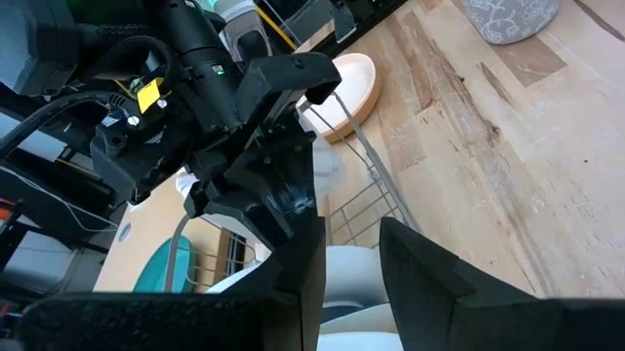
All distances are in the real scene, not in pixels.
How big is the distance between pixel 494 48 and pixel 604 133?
193mm

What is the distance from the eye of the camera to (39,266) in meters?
3.112

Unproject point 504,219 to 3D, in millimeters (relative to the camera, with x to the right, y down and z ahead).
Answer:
(189, 41, 314)

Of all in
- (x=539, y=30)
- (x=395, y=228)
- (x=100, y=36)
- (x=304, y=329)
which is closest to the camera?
(x=304, y=329)

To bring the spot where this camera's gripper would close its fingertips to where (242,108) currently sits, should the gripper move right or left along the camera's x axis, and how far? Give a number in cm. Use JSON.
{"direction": "left", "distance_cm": 4.6}

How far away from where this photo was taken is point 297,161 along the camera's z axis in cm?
20.7

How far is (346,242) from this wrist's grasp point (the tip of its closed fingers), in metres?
0.327

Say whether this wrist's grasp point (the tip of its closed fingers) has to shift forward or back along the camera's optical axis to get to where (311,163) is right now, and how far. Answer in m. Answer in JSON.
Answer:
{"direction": "forward", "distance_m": 0.103}

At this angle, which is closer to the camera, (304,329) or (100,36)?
(304,329)

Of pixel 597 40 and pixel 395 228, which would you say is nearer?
pixel 395 228

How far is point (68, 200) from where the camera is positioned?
314.4 centimetres

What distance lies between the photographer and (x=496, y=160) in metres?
0.348

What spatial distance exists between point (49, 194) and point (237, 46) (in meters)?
3.739

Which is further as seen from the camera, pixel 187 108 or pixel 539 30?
pixel 539 30

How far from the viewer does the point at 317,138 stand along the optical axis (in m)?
0.396

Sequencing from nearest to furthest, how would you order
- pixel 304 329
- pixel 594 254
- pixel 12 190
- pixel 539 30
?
1. pixel 304 329
2. pixel 594 254
3. pixel 539 30
4. pixel 12 190

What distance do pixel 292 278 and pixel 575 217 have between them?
1.033ft

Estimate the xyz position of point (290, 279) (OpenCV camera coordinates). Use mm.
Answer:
(-5, 21, 65)

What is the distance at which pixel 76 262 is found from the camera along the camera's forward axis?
322.3cm

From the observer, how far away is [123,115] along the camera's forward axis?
0.173 m

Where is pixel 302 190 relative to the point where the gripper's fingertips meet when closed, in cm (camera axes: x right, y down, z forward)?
(-1.9, -1.1, 9.6)

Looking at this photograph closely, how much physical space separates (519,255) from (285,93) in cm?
27.0

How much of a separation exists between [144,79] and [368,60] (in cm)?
44.0

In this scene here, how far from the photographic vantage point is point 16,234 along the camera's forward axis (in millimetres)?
2368

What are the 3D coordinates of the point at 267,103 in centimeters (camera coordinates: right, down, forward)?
(-2.3, -3.6, 15.2)

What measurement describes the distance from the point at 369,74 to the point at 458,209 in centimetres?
30.5

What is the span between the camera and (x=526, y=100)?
358 millimetres
